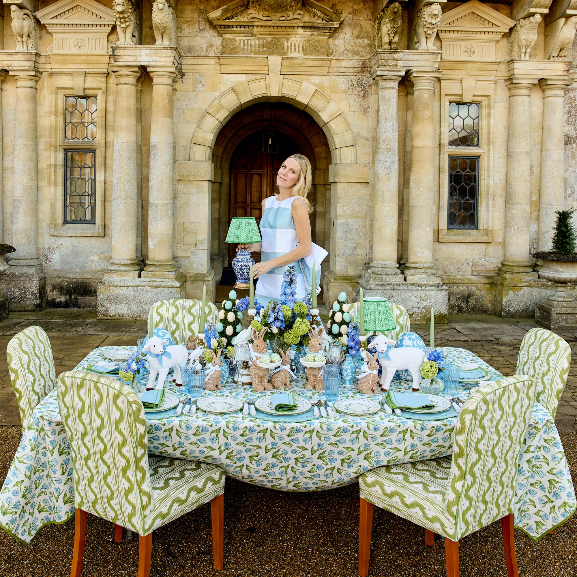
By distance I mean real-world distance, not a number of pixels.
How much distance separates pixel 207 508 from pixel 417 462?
1242 mm

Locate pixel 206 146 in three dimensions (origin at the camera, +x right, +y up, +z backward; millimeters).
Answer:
(-1146, 1994, -8227)

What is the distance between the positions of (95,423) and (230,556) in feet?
3.23

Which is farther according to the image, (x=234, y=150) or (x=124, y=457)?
(x=234, y=150)

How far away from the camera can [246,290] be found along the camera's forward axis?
9.40m

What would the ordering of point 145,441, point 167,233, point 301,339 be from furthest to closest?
point 167,233, point 301,339, point 145,441

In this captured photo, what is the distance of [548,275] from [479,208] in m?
1.40

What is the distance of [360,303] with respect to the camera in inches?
124

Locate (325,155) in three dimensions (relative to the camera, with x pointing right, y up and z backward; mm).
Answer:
(615, 2217, -9781)

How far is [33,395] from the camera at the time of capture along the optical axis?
3.16 metres

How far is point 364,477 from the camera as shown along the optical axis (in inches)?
111

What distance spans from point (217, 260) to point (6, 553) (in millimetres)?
7751

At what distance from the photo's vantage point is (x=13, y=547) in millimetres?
2932

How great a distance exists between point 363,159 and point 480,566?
6.34 m

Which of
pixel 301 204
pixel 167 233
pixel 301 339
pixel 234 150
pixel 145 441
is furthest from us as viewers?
pixel 234 150

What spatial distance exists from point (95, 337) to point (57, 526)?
413 cm

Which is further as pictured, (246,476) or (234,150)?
(234,150)

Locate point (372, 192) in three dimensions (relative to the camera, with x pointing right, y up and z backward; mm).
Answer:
(1198, 1358, -8305)

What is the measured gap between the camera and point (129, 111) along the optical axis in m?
7.93

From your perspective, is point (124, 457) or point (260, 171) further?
point (260, 171)

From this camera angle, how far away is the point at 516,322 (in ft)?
26.9

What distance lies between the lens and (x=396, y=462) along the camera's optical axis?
111 inches

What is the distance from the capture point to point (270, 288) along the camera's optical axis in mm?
4117
